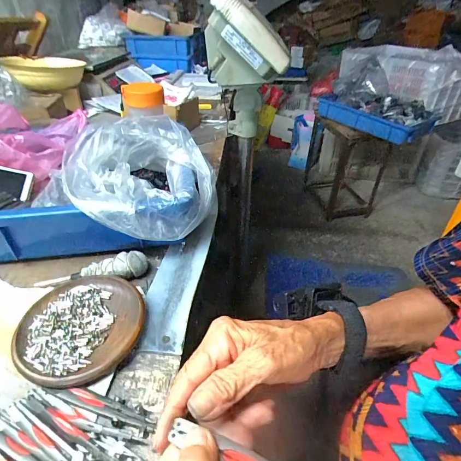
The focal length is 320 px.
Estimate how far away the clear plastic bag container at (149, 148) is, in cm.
40.2
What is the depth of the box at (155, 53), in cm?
132.0
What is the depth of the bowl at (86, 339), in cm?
30.2
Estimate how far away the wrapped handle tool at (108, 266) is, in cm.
35.7
